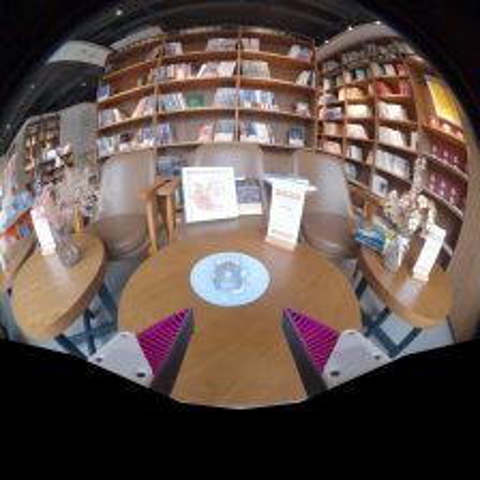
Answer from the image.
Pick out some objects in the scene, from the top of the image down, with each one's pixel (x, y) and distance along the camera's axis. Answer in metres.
- book: [196, 99]; 1.594 m
- book: [204, 133]; 1.849 m
- book: [296, 133]; 1.812 m
- brown leather chair: [245, 159]; 1.086 m
- book: [380, 185]; 1.905 m
- book: [247, 191]; 1.061 m
- white picture frame: [208, 193]; 0.960 m
- white table sign: [286, 206]; 0.554 m
- brown leather chair: [328, 219]; 1.080 m
- brown leather chair: [127, 223]; 0.920 m
- glass vase: [397, 247]; 0.452 m
- light blue round mat: [256, 275]; 0.479 m

